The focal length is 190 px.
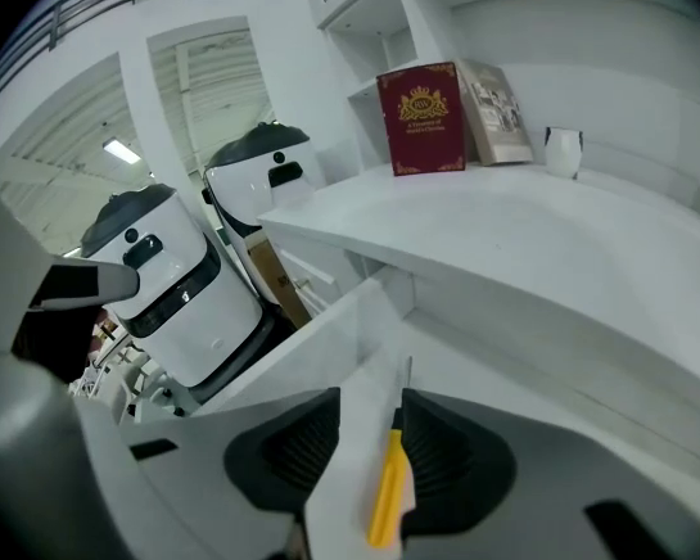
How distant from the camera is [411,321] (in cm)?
23.3

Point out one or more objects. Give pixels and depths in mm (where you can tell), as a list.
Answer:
- yellow handle (389, 486)
- drawer floor (348, 415): 166 mm

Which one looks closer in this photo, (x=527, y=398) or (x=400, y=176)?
(x=527, y=398)

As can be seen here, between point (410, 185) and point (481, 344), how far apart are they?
270 mm

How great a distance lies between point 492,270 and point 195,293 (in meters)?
0.999

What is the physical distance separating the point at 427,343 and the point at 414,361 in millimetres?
28

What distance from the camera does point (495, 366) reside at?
15.5 centimetres

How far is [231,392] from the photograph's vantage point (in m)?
0.133

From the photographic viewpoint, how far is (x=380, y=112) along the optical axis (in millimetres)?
545

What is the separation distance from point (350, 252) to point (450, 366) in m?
0.160

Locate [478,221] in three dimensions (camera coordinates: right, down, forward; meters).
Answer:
(0.107, -0.051, 0.140)

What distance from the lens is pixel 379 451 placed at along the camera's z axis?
0.131 meters

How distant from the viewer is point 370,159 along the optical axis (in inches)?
23.59

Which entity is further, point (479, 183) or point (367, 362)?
point (479, 183)

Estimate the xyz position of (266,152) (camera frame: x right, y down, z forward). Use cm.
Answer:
(-37.3, -55.9, 75.2)

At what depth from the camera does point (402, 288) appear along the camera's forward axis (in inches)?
8.57

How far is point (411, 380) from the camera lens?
0.575 feet

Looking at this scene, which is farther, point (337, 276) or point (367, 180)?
point (367, 180)
